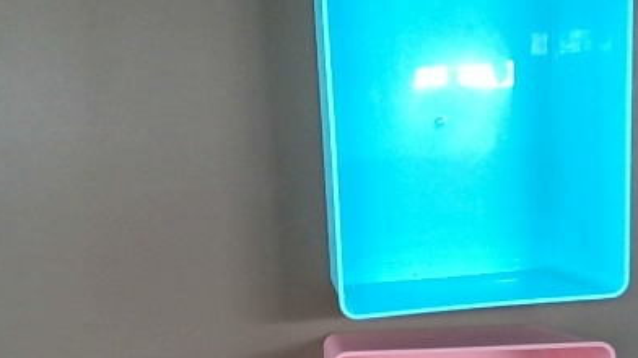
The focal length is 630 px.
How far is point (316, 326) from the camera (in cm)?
62.4
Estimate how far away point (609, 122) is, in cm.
51.9
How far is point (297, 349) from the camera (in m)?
0.627
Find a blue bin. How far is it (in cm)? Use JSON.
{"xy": [474, 12], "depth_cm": 58.2}
